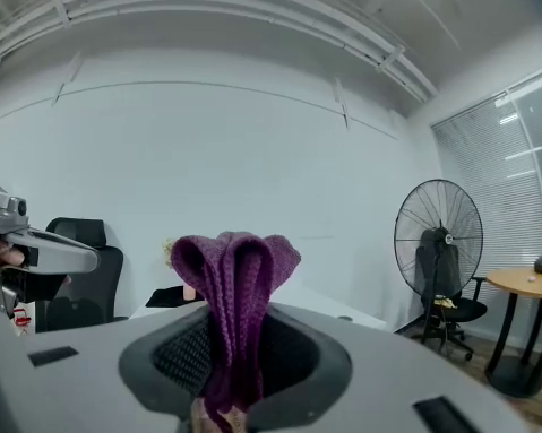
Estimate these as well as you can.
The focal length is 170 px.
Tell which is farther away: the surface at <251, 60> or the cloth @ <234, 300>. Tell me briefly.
The surface at <251, 60> is farther.
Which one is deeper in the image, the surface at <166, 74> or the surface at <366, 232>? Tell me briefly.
It's the surface at <366, 232>.
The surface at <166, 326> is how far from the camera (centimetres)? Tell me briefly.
That's 6.3 centimetres.
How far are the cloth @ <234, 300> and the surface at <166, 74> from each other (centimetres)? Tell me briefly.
153.2 centimetres or so.
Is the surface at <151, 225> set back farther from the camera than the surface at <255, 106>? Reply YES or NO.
NO
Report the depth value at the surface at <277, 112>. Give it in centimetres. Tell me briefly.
It's 118.5 centimetres away.
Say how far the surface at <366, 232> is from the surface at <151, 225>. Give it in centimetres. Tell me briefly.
approx 153.6 centimetres
